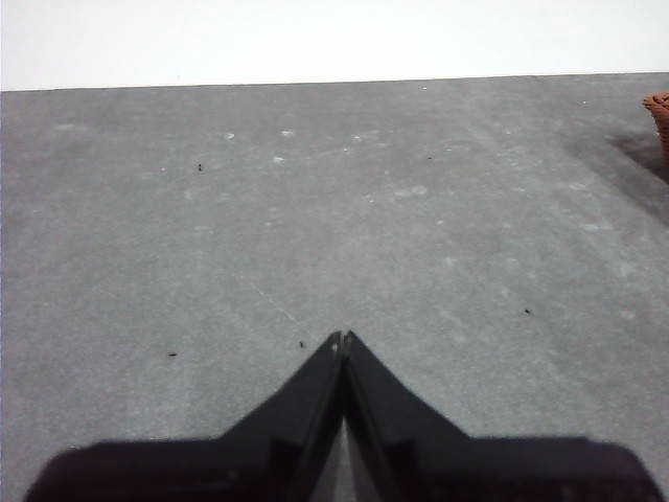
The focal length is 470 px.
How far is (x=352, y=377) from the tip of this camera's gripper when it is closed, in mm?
31

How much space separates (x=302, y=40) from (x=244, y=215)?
15.32 inches

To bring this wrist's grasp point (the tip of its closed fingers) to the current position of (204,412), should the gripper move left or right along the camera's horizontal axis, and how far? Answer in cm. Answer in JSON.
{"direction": "left", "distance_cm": 6.9}

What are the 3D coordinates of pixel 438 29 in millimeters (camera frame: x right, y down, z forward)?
(141, -325, 698)

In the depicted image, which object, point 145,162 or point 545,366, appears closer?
point 545,366

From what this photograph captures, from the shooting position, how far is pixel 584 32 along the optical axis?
737 millimetres

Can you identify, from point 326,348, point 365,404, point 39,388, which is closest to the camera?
point 365,404

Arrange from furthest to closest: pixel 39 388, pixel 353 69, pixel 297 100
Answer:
pixel 353 69 → pixel 297 100 → pixel 39 388

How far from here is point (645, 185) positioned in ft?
1.494

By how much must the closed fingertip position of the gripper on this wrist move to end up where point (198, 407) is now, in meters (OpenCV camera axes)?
(-0.073, 0.052, 0.108)

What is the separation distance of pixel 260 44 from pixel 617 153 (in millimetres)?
475

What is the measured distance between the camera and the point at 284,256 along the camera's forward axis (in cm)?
34.7

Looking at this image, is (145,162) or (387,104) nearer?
(145,162)

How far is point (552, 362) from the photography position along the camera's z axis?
0.890 feet

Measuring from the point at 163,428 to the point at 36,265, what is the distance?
7.12 inches

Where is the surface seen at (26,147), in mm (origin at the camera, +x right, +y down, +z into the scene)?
(-327, -107, 493)

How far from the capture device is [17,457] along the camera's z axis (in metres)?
0.217

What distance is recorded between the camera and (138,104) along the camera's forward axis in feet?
2.000

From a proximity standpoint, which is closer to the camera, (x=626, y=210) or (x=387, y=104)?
(x=626, y=210)

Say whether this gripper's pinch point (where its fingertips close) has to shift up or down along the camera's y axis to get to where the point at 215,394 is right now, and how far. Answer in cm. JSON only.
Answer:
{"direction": "down", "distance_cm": 4.7}

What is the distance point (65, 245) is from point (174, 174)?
0.128 metres

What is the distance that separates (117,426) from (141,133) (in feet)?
1.270

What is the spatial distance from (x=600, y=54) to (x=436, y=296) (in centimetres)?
66.3

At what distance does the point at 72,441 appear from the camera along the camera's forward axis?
0.224 metres

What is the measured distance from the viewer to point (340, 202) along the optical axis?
0.416 meters

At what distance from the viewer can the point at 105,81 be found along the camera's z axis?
659 mm

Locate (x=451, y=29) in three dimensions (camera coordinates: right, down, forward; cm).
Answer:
(16.0, -32.6, 70.1)
